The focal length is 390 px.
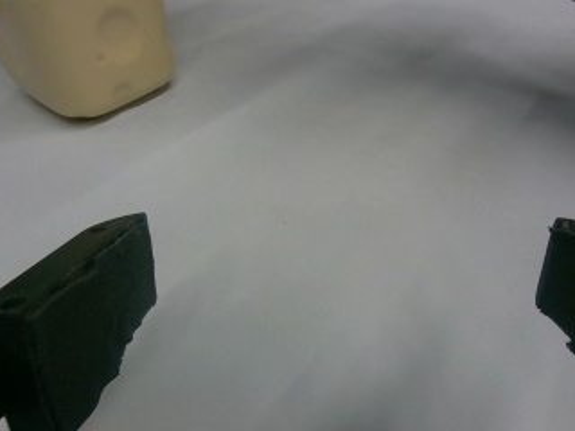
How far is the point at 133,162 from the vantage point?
22.1cm

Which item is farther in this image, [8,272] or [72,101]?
[72,101]

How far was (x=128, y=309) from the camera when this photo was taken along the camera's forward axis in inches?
3.13

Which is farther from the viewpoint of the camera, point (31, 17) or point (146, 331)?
point (31, 17)

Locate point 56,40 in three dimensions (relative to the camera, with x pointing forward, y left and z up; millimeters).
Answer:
(200, 115, 87)

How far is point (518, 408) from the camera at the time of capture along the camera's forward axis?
136 millimetres

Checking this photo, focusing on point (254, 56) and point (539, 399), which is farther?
point (254, 56)

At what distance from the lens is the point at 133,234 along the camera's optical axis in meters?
0.082

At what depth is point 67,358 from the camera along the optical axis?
0.207 feet

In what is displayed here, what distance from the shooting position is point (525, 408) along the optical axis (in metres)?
0.136

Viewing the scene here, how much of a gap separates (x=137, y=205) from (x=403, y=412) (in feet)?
0.497

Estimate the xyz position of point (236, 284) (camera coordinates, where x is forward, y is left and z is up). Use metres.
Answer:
(0.169, 0.022, -0.030)

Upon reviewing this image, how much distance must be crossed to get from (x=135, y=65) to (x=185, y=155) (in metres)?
0.065

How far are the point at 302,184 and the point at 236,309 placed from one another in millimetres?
81

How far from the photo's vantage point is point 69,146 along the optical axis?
22.9cm

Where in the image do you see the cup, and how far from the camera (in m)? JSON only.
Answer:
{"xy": [81, 54], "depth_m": 0.210}

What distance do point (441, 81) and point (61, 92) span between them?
254 millimetres

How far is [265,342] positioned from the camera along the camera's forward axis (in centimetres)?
15.2
